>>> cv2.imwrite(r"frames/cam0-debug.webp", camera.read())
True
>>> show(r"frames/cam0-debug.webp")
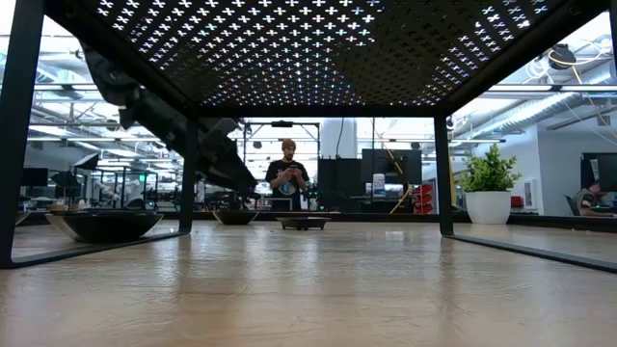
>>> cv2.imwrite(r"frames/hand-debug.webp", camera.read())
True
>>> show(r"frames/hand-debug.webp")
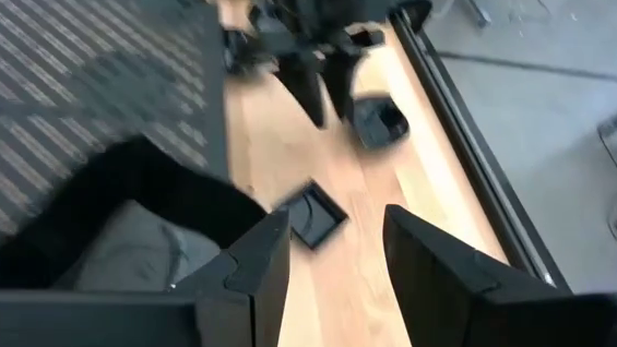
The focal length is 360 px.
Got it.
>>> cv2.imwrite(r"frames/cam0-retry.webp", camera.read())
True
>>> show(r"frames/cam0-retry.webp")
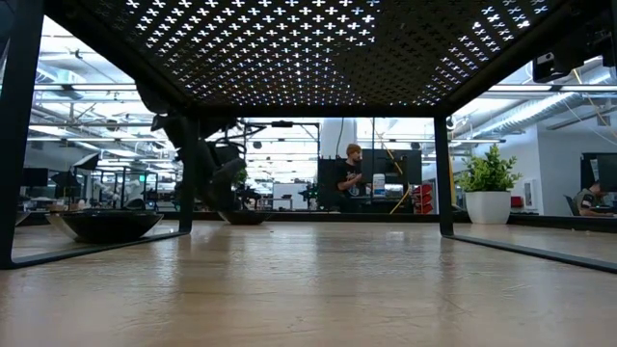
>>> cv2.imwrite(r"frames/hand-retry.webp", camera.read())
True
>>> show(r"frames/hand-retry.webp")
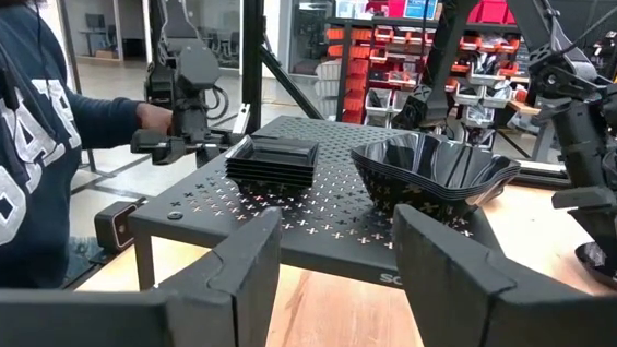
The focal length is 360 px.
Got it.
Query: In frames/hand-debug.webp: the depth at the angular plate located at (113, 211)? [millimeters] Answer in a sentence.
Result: That's 170 mm.
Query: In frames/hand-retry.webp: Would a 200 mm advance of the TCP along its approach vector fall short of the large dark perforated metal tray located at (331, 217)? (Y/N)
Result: N.
